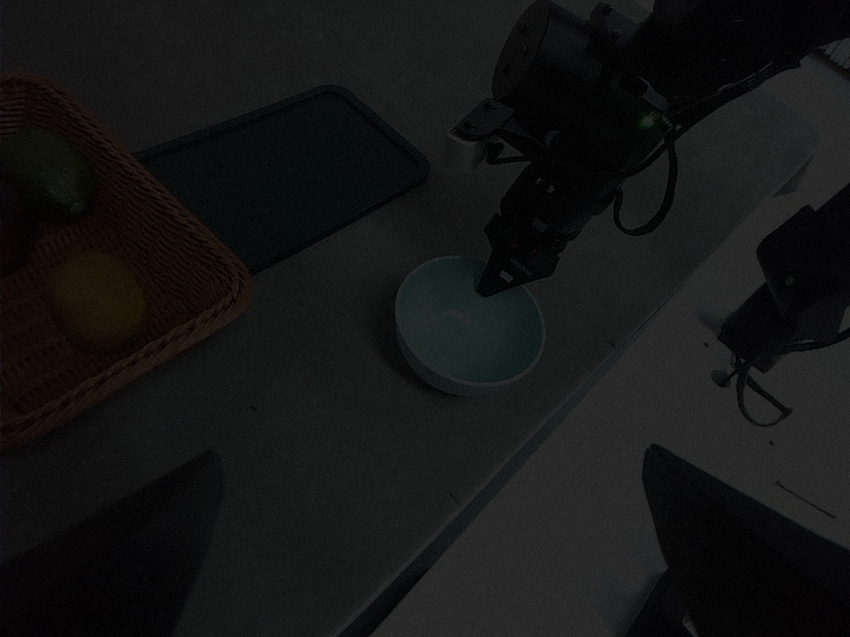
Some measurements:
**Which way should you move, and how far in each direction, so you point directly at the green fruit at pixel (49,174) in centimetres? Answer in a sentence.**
For the TCP to aim directly at the green fruit at pixel (49,174), the required in-plane correction is 28 centimeters left and 2 centimeters up.

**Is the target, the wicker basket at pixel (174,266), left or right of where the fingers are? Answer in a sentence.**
From the hand's current position, the wicker basket at pixel (174,266) is to the left.

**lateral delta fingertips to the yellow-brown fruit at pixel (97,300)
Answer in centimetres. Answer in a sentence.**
With respect to the gripper tips, the lateral displacement of the yellow-brown fruit at pixel (97,300) is 22 centimeters left.

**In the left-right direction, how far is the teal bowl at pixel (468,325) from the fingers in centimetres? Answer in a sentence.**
With respect to the gripper tips, the lateral displacement of the teal bowl at pixel (468,325) is 3 centimeters right.

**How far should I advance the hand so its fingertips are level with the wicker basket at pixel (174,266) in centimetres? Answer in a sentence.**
The along-axis distance from the fingertips to the wicker basket at pixel (174,266) works out to 33 centimeters.

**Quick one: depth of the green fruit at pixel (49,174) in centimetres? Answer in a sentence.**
In this image, the depth of the green fruit at pixel (49,174) is roughly 44 centimeters.

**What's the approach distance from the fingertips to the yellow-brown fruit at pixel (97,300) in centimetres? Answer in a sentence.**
The remaining forward travel before the fingers are even with the yellow-brown fruit at pixel (97,300) is 27 centimeters.

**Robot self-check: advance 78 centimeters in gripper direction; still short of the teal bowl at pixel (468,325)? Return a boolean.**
False

